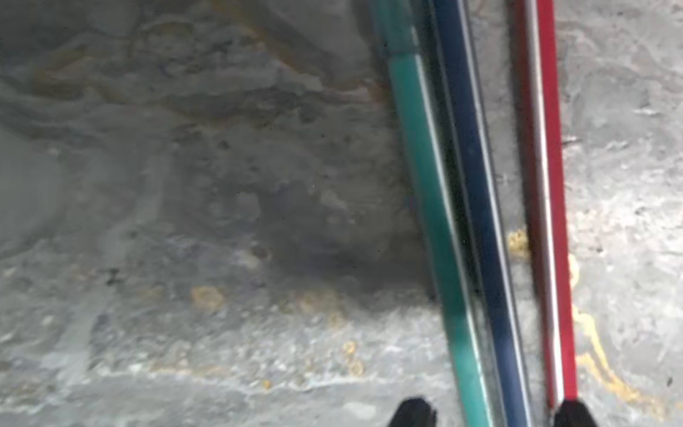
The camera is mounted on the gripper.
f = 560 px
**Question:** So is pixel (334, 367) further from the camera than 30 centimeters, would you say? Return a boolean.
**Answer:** false

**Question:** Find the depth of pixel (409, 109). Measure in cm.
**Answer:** 11.0 centimeters

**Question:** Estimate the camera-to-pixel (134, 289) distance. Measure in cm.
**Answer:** 13.5 centimeters

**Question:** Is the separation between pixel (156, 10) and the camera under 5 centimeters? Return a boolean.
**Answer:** false

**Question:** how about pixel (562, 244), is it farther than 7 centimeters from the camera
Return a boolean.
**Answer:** true

